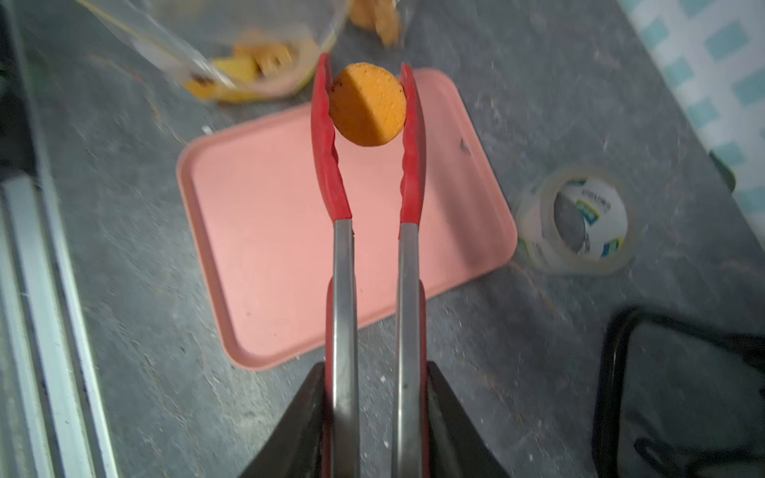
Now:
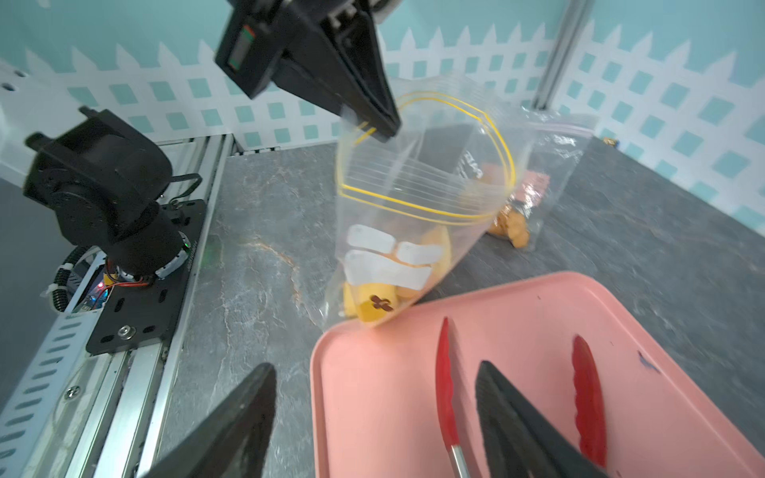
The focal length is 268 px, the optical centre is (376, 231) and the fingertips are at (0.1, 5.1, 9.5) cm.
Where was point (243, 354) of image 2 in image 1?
[116, 175]
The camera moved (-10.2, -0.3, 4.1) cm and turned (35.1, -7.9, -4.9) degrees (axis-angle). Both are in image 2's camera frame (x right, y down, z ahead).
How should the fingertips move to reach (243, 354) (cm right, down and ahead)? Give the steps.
Match in image 1: (116, 175)
Lens distortion: small
With the camera's turn undone = (116, 175) rotated by (-35.1, 7.9, 4.9) degrees = (170, 323)
Disparity in x = 170 - 243 = -73 px
Pixels from centre = 170 - 376 = -206 px
Depth = (focal length * move right - pixels from centre * move ahead) / disparity = (268 * (-10.2) - (-206) * 4.1) / (-73) = (-2733.6 - (-844.6)) / (-73) = -1889 / (-73) = 25.9 cm
Right of the camera ≈ -12.8 cm
Down from the camera ≈ 11.0 cm
From the fingertips = (right, down, depth) - fingertips = (-12.8, 11.0, 25.9) - (0.1, 5.1, 9.5) = (-12.9, 5.9, 16.4) cm
Between the fingers? no
